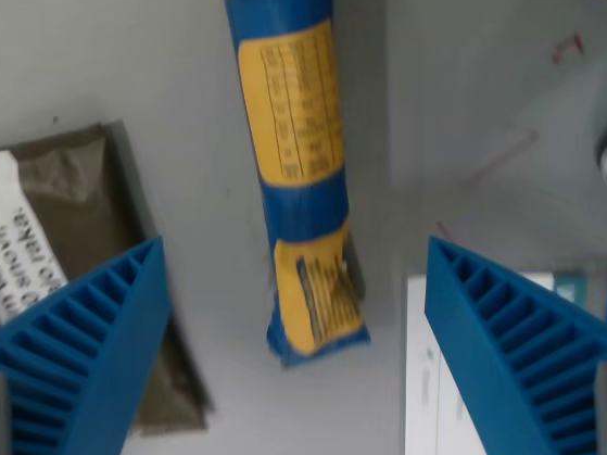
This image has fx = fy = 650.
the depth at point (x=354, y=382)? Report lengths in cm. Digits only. 29.7
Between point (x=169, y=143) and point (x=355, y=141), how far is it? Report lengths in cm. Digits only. 7.2
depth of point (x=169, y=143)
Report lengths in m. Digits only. 0.257
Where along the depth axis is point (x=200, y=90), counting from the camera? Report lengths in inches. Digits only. 9.8
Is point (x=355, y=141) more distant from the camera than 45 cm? no
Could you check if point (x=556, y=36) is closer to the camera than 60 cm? yes
